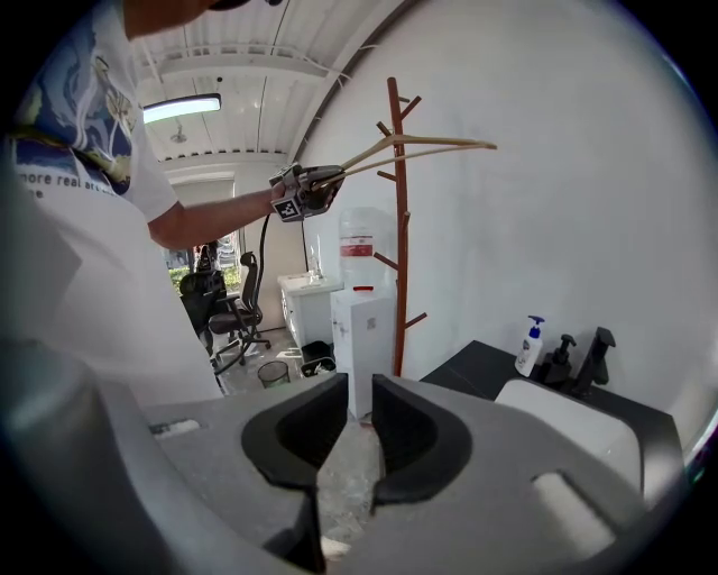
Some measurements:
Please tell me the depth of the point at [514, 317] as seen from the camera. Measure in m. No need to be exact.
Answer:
0.44 metres.
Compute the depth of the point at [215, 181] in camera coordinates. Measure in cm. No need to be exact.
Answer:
225 centimetres.
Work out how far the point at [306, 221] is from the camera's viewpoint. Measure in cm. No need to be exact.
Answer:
237 centimetres.
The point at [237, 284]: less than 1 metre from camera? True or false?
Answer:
False.
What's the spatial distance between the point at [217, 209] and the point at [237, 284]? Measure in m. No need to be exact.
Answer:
2.84 metres.
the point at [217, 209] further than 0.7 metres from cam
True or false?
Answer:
False.
